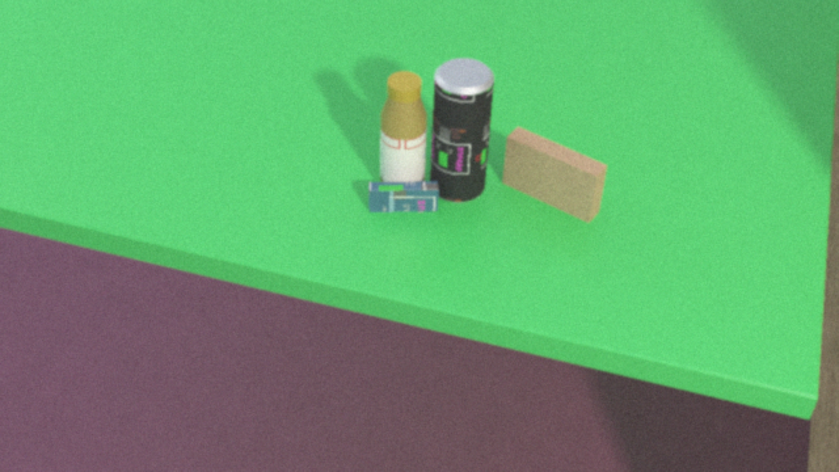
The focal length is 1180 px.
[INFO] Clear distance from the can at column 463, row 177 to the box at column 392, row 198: 0.4 centimetres
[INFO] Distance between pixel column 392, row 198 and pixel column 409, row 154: 4.5 centimetres
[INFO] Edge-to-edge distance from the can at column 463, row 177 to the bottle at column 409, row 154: 0.5 centimetres
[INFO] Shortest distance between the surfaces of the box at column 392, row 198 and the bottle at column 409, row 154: 0.5 centimetres
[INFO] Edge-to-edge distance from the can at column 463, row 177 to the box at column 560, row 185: 1.8 centimetres
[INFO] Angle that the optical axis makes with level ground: 43 deg
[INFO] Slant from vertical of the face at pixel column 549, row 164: 1 deg
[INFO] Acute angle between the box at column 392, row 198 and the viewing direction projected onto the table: 85 deg
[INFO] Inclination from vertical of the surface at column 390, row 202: 0 deg
